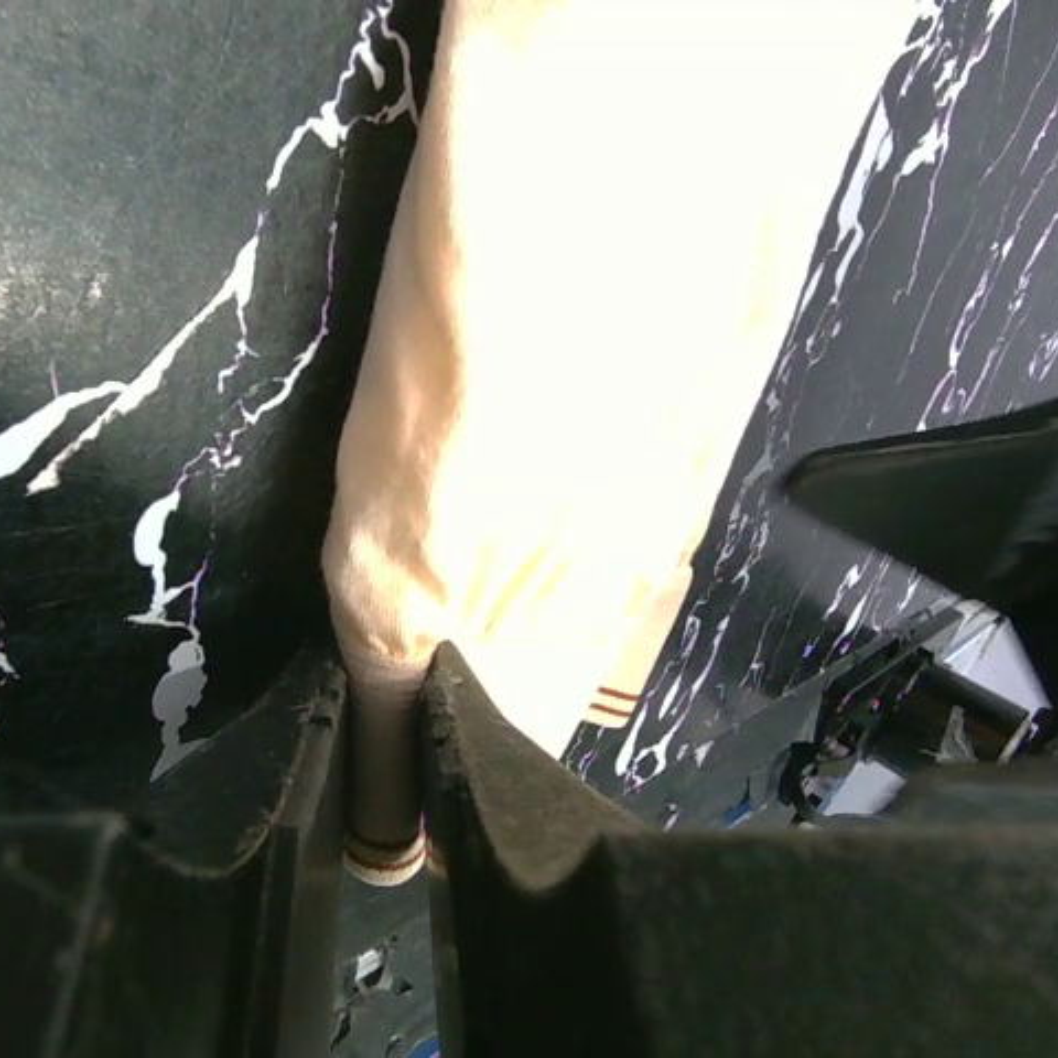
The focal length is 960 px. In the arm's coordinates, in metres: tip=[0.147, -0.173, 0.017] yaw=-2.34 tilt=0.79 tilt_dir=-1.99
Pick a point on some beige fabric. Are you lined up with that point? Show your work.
Beige fabric: at (644, 122)
Spot straight below the gripper: (351, 629)
Offset right in the image ≈ 0.037 m
Offset up in the image ≈ 0.074 m
Image right, in the arm's axes = (cos(yaw), sin(yaw)) = (cos(-2.34), sin(-2.34)) = (-0.696, -0.718)
Image up, in the arm's axes = (-sin(yaw), cos(yaw)) = (0.718, -0.696)
Move = offset right × image right + offset up × image up = 0.037 × (-0.696, -0.718) + 0.074 × (0.718, -0.696) = (0.027, -0.078) m
New position = tip + move = (0.147, -0.173) + (0.027, -0.078) = (0.174, -0.251) m
Distance to move = √(0.027² + (-0.078)²) = 0.083 m
Lined up (within 0.02 m)? 0.083 ≥ 0.02, so no
